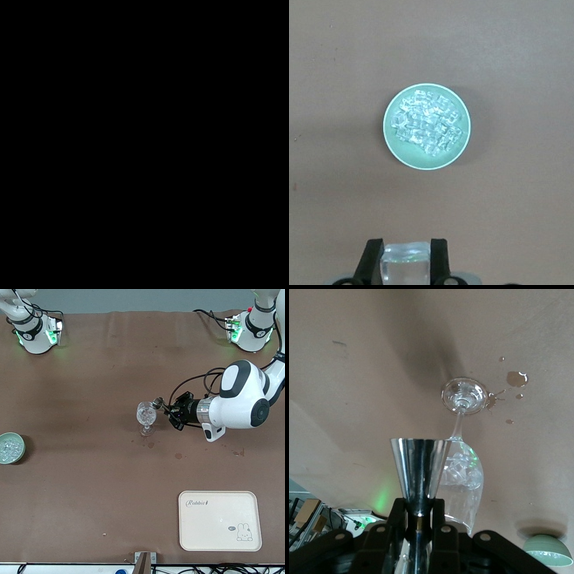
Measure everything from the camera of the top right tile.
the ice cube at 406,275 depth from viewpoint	14.9 centimetres
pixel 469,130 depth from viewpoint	52.1 centimetres
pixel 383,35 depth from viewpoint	54.3 centimetres
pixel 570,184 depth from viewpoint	58.6 centimetres
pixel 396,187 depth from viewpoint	59.0 centimetres
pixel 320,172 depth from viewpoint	58.6 centimetres
